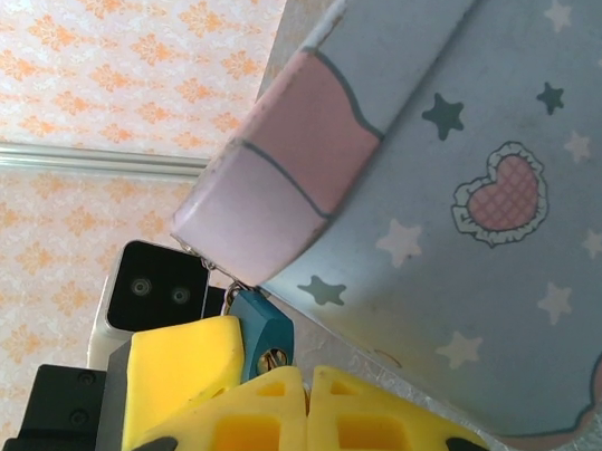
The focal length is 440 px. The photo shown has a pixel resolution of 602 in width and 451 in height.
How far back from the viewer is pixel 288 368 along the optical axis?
0.289ft

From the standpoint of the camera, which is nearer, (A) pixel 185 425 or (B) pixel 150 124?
(A) pixel 185 425

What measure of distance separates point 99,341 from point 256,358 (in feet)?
0.375

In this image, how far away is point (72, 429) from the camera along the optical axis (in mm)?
148

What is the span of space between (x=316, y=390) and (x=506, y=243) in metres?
0.043

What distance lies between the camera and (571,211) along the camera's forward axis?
0.077 m

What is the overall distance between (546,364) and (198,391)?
7.8 cm

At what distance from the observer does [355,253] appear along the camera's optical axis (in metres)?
0.073

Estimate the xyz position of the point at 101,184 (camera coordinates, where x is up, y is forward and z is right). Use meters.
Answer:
(0.077, 0.832, -0.379)

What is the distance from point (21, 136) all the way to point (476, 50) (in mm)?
884

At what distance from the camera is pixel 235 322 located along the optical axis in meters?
0.117

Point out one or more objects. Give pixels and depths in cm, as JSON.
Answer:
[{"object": "padlock", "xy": [265, 324], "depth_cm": 10.7}]

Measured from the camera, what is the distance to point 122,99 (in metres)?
0.707

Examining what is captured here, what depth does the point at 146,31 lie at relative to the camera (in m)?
0.586

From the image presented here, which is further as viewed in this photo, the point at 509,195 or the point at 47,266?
the point at 47,266

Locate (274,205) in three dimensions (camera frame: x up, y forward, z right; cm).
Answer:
(0.3, 6.9, -0.4)

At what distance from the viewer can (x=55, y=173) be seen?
815mm
